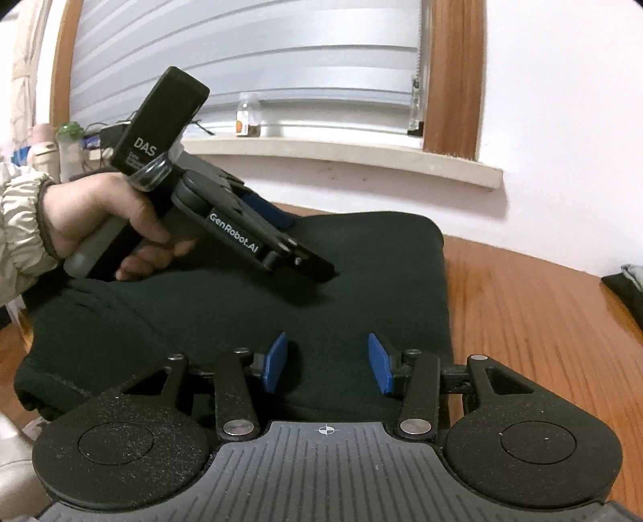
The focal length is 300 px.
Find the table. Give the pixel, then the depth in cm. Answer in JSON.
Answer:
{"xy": [523, 305], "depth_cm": 24.0}

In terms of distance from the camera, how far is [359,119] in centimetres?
50.2

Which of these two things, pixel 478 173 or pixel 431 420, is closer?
pixel 431 420

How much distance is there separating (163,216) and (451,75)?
40.3 cm

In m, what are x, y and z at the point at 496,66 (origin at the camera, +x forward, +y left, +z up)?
(0.309, -0.246, 0.302)

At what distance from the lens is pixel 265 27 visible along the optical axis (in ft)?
1.508

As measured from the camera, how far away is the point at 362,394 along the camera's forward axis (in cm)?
11.6

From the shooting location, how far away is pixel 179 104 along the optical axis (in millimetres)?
146

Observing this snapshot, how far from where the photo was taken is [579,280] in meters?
0.313

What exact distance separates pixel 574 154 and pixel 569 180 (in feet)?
0.137

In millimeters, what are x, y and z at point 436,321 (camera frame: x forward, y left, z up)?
(157, -60, -27)

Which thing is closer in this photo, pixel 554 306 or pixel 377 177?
pixel 554 306

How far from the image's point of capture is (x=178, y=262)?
213 millimetres

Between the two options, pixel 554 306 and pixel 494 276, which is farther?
pixel 494 276

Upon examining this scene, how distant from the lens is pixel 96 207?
165mm

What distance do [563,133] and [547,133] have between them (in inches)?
1.19

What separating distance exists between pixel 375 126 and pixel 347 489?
558 millimetres

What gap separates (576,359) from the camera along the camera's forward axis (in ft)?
0.529
